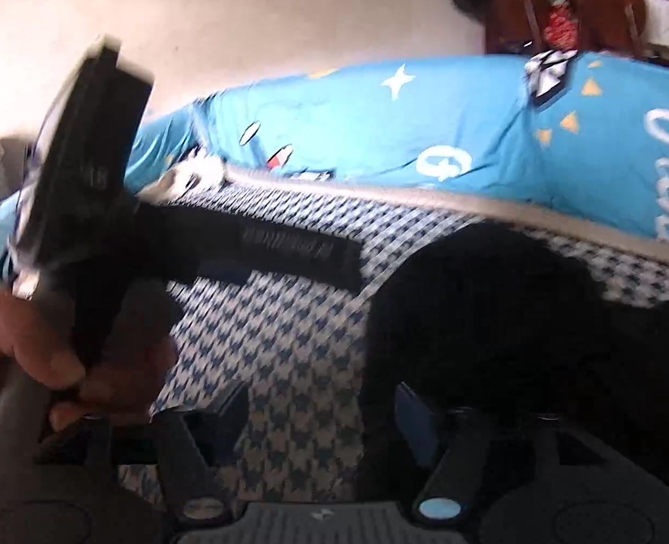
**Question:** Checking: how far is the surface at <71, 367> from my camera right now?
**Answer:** About 12.3 cm

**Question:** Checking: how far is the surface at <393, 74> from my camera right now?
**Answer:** About 48.9 cm

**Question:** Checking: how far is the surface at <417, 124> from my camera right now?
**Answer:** About 47.8 cm

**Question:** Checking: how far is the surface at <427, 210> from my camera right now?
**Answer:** About 46.5 cm

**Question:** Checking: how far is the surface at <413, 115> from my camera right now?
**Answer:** About 47.9 cm

